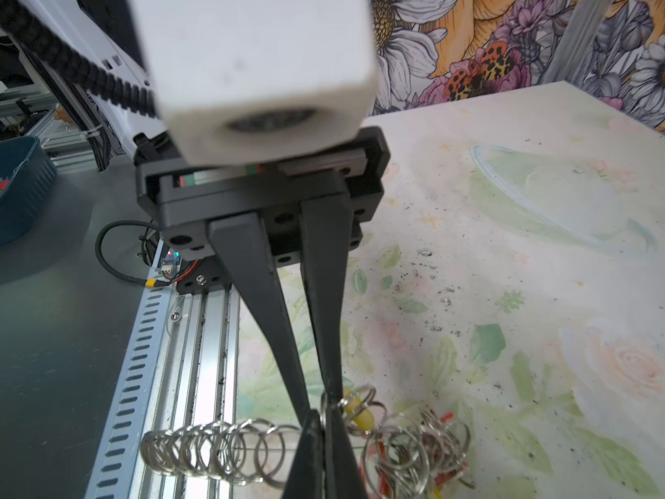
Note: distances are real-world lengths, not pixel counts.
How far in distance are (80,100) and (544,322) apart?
2.654 feet

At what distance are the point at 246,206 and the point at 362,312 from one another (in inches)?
9.56

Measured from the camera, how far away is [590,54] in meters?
0.63

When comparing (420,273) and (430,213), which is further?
(430,213)

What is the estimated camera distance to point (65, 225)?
460 millimetres

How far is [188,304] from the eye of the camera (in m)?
0.34

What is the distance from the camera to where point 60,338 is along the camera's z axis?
0.33 metres

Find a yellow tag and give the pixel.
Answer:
(363, 419)

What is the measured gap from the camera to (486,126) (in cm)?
55.1

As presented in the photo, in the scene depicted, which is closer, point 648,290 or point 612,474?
point 612,474

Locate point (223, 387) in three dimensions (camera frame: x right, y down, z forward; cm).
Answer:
(-11.6, 13.7, 28.6)

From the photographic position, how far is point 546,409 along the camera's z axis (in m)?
0.25

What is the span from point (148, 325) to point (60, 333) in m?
0.11

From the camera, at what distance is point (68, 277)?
1.268ft

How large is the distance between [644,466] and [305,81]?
359mm

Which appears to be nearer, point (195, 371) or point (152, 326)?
point (195, 371)

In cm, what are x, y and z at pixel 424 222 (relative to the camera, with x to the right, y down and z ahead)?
(13.0, -3.4, 40.5)

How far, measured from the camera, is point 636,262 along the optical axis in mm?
340
